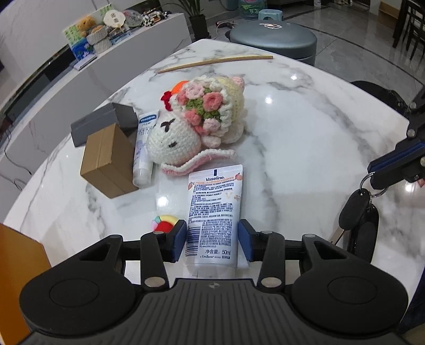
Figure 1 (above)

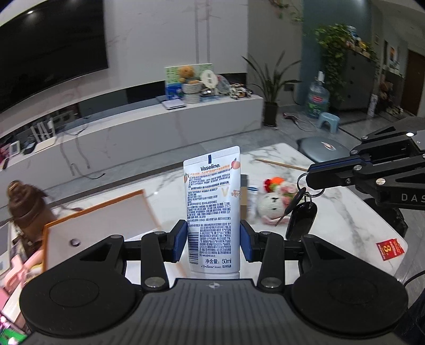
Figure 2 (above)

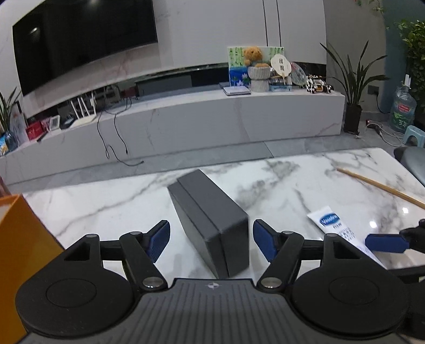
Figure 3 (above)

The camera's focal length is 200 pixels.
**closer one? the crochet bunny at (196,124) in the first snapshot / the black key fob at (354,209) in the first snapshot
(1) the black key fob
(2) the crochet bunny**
(1) the black key fob

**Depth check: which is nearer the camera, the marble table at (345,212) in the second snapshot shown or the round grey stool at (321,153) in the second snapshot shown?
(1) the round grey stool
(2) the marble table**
(2) the marble table

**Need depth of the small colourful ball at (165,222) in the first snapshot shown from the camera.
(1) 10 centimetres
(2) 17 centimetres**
(2) 17 centimetres

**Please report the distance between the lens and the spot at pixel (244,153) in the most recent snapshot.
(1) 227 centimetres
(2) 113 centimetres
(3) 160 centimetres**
(2) 113 centimetres

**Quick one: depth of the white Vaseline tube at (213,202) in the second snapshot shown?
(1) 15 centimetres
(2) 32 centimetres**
(1) 15 centimetres

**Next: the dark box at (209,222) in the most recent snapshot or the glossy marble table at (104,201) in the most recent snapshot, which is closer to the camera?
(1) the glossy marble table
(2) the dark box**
(2) the dark box

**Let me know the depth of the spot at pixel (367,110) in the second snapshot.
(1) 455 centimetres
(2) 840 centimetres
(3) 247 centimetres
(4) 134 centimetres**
(3) 247 centimetres

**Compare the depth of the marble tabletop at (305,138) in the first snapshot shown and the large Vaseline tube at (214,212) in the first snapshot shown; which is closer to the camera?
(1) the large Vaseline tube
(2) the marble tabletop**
(1) the large Vaseline tube

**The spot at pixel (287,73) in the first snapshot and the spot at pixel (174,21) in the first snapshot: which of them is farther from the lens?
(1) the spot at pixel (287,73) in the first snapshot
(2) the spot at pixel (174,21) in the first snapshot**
(2) the spot at pixel (174,21) in the first snapshot

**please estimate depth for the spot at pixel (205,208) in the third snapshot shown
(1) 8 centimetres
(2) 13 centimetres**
(2) 13 centimetres

